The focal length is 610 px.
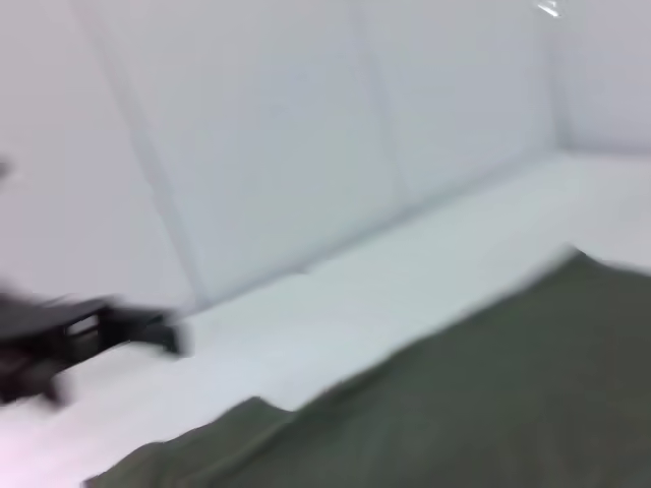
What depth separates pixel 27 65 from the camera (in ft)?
2.43

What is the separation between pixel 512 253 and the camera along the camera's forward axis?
2.783ft

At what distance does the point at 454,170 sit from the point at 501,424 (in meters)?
0.64

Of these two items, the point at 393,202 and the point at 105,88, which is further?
the point at 393,202

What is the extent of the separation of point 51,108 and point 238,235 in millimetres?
300

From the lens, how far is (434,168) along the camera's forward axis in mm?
1070

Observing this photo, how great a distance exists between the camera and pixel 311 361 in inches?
27.27

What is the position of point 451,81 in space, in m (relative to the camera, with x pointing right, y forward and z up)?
(0.202, 1.048, 0.279)

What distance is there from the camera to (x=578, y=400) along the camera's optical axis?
1.733 feet

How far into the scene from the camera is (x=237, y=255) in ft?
3.04

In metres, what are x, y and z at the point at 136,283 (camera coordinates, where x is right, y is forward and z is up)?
(-0.272, 0.864, -0.051)

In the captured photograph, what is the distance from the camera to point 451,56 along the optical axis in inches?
40.85

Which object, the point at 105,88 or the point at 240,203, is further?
the point at 240,203

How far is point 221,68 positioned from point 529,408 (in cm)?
59.6

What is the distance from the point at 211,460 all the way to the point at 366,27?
0.68m

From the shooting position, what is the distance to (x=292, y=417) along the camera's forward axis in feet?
1.90

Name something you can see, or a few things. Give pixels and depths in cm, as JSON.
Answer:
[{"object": "shirt", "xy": [458, 408], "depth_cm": 55.2}]

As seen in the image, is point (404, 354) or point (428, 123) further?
point (428, 123)
